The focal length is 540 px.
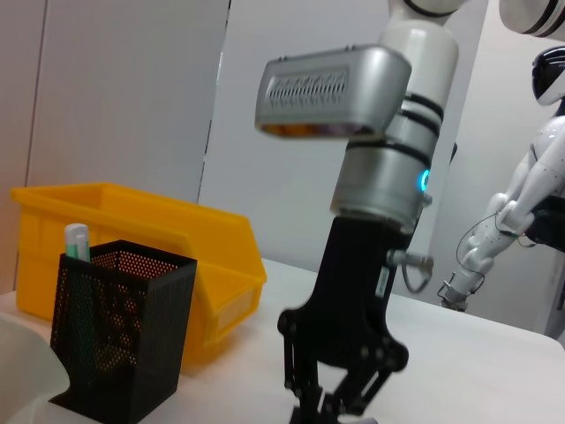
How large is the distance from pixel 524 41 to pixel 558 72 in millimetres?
466

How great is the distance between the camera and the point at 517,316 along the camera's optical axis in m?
2.438

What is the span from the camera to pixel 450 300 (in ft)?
6.904

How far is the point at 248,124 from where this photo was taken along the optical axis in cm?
90.0

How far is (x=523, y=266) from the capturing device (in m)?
2.409

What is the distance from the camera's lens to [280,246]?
0.915m

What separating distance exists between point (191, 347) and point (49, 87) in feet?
1.001

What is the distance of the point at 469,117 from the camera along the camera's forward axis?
240.9 cm

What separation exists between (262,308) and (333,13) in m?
0.481

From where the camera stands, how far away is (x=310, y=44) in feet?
2.826

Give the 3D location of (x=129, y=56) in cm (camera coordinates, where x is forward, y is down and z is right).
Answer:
(66.6, -19.5, -18.1)

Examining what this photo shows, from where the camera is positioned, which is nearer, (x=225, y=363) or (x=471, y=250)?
(x=225, y=363)

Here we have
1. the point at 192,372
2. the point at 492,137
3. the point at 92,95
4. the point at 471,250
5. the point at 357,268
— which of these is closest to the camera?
the point at 357,268

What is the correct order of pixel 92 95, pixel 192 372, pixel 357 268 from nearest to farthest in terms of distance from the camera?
pixel 357 268
pixel 192 372
pixel 92 95

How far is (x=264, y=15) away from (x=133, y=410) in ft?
2.235

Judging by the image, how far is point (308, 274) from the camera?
84.6 centimetres

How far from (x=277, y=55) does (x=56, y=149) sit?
0.422 m

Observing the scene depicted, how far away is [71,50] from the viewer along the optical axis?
0.570 metres

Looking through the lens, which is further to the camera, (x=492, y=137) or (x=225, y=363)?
(x=492, y=137)

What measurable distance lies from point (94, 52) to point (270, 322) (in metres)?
0.363

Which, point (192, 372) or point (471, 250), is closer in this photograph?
point (192, 372)

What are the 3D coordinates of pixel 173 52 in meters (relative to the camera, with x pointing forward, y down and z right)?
(0.760, -0.227, -0.145)

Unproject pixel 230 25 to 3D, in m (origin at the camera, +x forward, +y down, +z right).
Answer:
(0.887, -0.310, -0.075)
